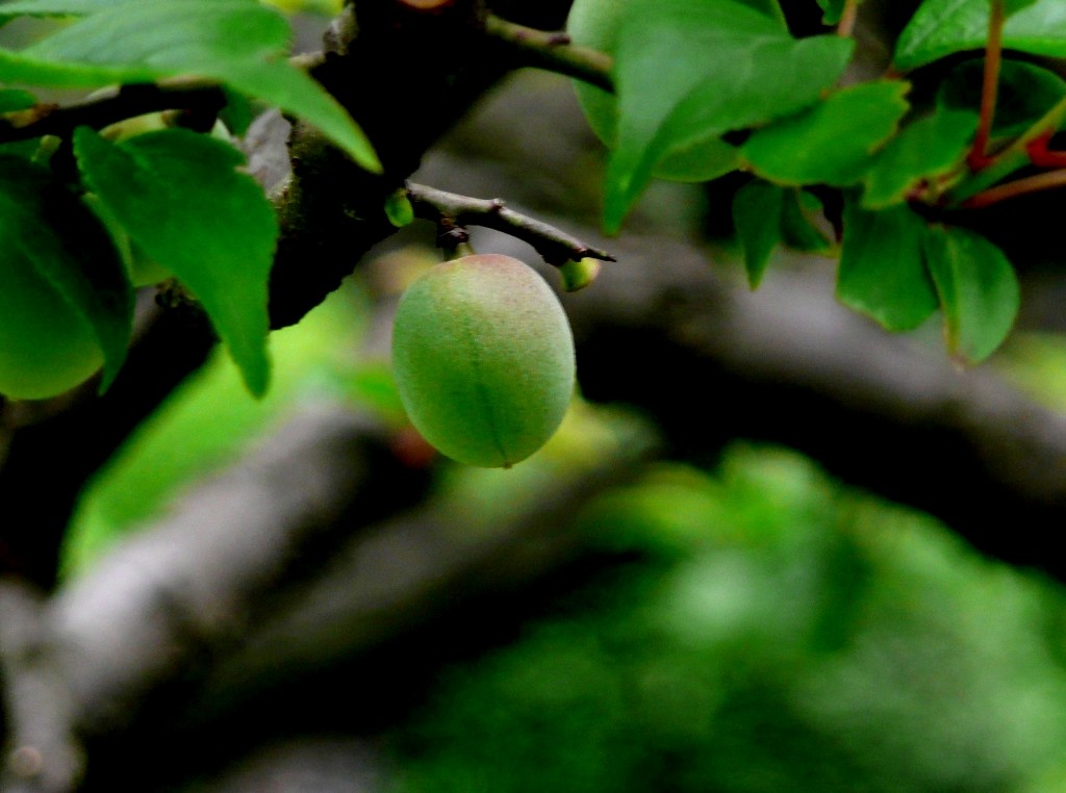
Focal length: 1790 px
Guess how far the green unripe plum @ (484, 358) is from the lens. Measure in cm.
30.7 cm
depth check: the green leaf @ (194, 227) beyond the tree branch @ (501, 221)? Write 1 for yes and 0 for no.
0
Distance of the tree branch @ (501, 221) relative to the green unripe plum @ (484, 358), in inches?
1.0 in
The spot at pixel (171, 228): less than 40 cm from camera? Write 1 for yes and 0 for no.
1
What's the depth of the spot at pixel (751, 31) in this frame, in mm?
263 mm
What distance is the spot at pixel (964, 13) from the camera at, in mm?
295 mm
